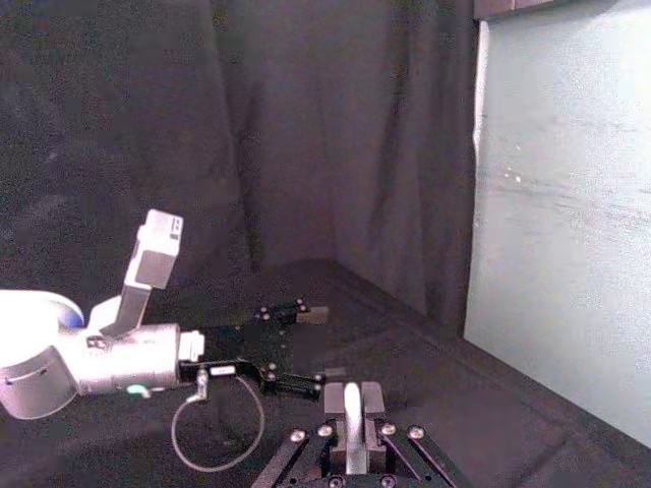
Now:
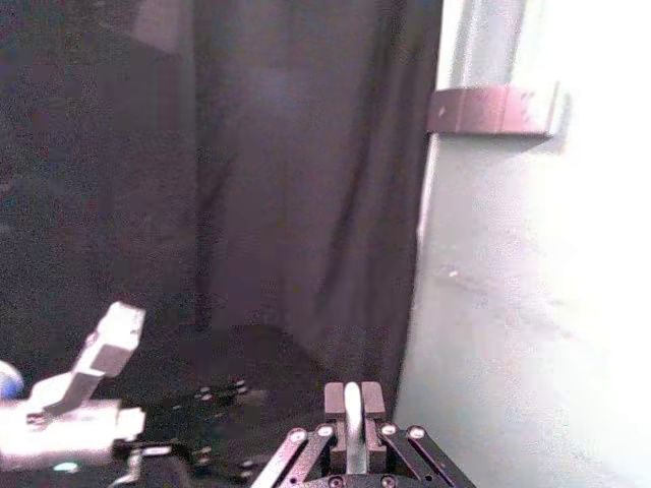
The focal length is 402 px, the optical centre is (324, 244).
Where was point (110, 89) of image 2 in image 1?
[123, 24]
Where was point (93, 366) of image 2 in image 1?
[138, 277]
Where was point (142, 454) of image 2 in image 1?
[209, 375]
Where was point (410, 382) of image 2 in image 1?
[478, 304]
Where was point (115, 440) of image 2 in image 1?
[178, 362]
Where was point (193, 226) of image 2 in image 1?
[232, 163]
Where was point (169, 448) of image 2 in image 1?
[234, 367]
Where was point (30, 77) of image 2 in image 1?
[42, 22]
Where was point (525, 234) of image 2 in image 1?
[603, 117]
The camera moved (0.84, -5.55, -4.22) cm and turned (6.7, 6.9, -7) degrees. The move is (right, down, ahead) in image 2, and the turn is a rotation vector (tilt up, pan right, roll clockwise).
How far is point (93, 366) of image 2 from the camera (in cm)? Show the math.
In image 1: (138, 277)
Lens distortion: small
With the camera's turn undone = (138, 277) rotated by (-6.7, -6.9, 7) degrees = (66, 301)
Shift in y = 301 − 366 = -65 px
Pixels from centre = 301 − 244 = 57 px
Depth = (focal length × move down − pixels from centre × move ahead) / shift = (402 × (-5.55) − 57 × (-4.22)) / (-65) = (-2231.1 − (-240.54)) / (-65) = -1990.56 / (-65) = 30.6 cm
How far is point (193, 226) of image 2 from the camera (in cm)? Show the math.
In image 1: (232, 163)
Lens distortion: small
With the camera's turn undone = (232, 163) rotated by (-6.7, -6.9, 7) degrees = (190, 195)
Shift in y = 195 − 226 = -31 px
Pixels from centre = 195 − 244 = -49 px
Depth = (focal length × move down − pixels from centre × move ahead) / shift = (402 × (-5.55) − (-49) × (-4.22)) / (-31) = (-2231.1 − 206.78) / (-31) = -2437.88 / (-31) = 78.6 cm
